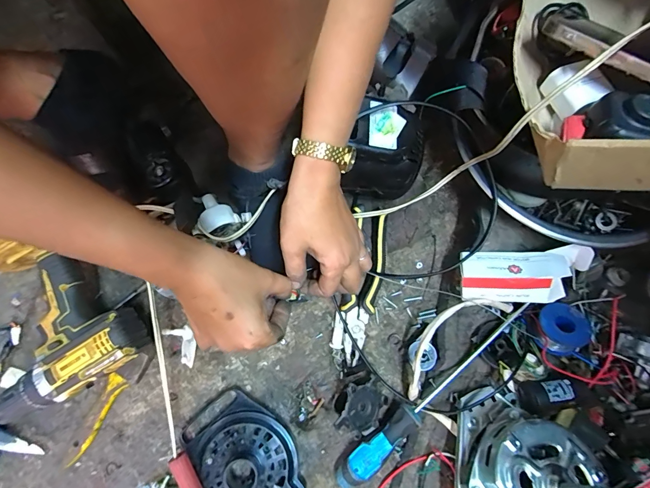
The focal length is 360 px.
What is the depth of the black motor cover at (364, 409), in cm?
40.1
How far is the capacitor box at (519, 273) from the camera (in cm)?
41.0
